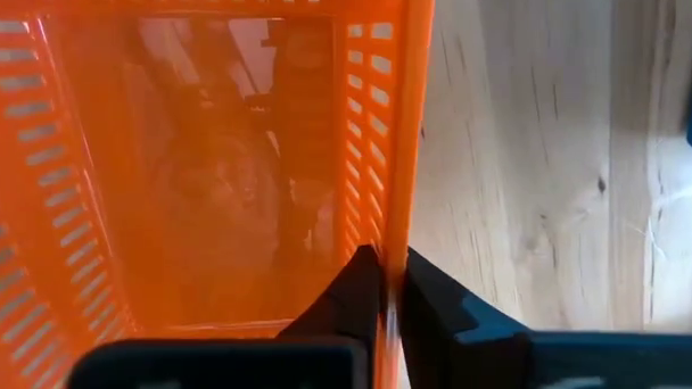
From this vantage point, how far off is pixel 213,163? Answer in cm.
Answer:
Around 13.3 centimeters
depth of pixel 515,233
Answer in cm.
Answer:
Around 15.6 centimeters
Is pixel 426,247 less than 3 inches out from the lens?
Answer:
Nope
